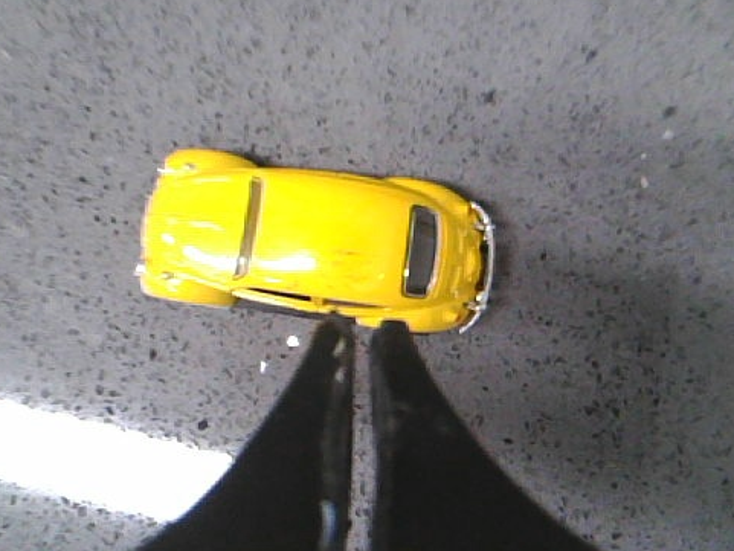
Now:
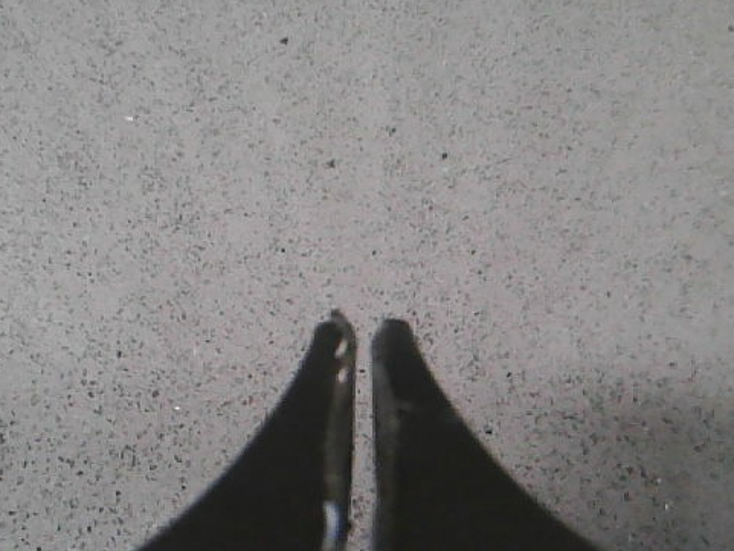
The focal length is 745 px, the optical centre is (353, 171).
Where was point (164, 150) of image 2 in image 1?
[230, 29]
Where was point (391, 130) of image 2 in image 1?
[588, 51]
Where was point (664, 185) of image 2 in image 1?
out of view
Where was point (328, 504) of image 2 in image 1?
on the gripper
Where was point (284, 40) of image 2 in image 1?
out of view
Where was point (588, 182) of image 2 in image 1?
out of view
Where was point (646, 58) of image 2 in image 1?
out of view
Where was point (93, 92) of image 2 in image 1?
out of view
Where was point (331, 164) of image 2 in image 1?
[489, 95]
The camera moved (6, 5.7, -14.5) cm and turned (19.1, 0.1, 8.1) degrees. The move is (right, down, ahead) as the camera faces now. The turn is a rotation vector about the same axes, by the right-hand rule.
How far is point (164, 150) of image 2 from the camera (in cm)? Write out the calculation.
In image 1: (230, 29)
Lens distortion: small
Without the rotation = (230, 29) rotated by (-19.1, -0.1, -8.1) degrees = (228, 298)
Parallax in y = 298 - 150 = 148 px
Pixels from centre = 298 - 171 = 127 px
Depth = (focal length * move down - pixels from centre * move ahead) / parallax = (745 * 5.7 - 127 * (-14.5)) / 148 = (4246.5 - (-1841.5)) / 148 = 6088 / 148 = 41.1 cm
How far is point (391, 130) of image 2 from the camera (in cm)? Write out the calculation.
In image 1: (588, 51)
Lens distortion: small
Without the rotation = (588, 51) rotated by (-19.1, -0.1, -8.1) degrees = (584, 269)
Parallax in x = 584 - 391 = 193 px
Pixels from centre = 584 - 353 = 231 px
Depth = (focal length * move right - pixels from centre * move ahead) / parallax = (745 * 6 - 231 * (-14.5)) / 193 = (4470 - (-3349.5)) / 193 = 7819.5 / 193 = 40.5 cm
